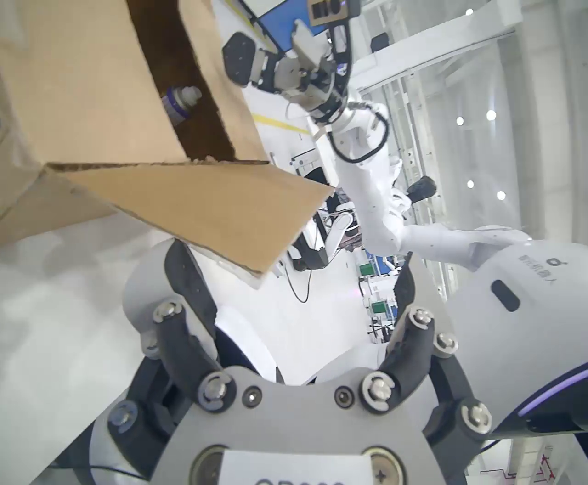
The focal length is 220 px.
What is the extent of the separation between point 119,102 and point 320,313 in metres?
2.741

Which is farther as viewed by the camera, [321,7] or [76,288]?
[321,7]

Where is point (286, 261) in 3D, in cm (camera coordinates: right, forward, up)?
(-12.3, 210.2, -17.9)

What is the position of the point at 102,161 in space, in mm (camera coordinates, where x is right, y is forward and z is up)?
(-119, 125, 49)

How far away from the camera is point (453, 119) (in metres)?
6.700

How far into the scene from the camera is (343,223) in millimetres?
2074

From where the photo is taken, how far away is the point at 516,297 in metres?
0.310

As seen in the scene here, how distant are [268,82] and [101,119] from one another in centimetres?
22.4

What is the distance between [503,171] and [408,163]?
2.880 meters

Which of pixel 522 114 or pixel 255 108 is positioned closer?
pixel 255 108

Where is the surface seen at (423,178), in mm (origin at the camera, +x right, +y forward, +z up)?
(1091, 1916, 565)

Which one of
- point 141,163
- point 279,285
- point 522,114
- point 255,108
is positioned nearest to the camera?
point 141,163

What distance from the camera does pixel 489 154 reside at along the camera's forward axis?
6.029 meters

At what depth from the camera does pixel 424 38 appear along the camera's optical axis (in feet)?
16.070

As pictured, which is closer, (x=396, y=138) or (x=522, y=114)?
(x=522, y=114)

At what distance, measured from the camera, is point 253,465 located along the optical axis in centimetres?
4.7

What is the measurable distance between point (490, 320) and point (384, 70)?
7.018 m

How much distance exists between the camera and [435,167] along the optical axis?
756.1 centimetres

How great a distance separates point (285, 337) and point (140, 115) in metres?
1.933

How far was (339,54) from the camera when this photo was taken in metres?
0.299

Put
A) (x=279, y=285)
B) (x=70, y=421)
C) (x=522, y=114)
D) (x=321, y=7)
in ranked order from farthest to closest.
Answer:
(x=522, y=114), (x=279, y=285), (x=321, y=7), (x=70, y=421)

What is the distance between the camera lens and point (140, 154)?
15.0 cm

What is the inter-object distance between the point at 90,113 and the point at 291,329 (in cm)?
202.6
